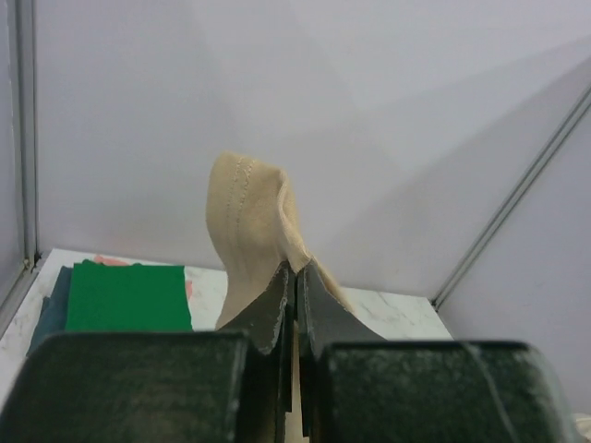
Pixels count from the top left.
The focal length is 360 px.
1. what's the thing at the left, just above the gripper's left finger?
It's a folded piece of green fabric.
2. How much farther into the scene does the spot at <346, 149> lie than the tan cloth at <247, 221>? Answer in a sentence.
I'd say 71 cm.
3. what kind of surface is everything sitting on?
a white tabletop
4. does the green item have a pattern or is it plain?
It looks plain, a solid green with no obvious pattern.
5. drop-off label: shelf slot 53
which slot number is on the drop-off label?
slot 53
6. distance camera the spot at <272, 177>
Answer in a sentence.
It's about 15 cm away.
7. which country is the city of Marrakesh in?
Marrakesh is in Morocco.
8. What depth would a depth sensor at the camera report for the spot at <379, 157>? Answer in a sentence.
It's roughly 90 cm from the lens.
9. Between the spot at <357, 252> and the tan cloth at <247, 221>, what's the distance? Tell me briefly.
~93 cm
